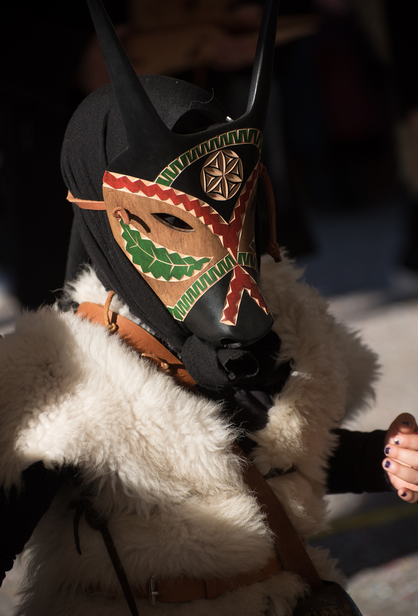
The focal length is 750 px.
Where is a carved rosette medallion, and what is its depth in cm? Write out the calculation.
Position in the image: (222, 175)
Endpoints: (216, 199), (229, 149)
Size in the image = √((229 - 216)² + (199 - 149)²) = 52 px
True size ≈ 6.3 cm
Depth = focal length × true size / size in the image = 750 × 6.3 / 52 = 90.9 cm
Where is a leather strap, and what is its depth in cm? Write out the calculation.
Position in the image: (278, 524)
Endpoints: (234, 443), (314, 588)
Size in the image = √((314 - 234)² + (588 - 443)²) = 166 px
True size ≈ 21.3 cm
Depth = focal length × true size / size in the image = 750 × 21.3 / 166 = 96.2 cm
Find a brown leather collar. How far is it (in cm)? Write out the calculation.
Position in the image: (139, 341)
Endpoints: (84, 302), (195, 382)
Size in the image = √((195 - 84)² + (382 - 302)²) = 137 px
True size ≈ 17.8 cm
Depth = focal length × true size / size in the image = 750 × 17.8 / 137 = 97.4 cm
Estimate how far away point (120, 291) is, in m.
0.983
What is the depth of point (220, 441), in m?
0.927
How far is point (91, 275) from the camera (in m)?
1.031
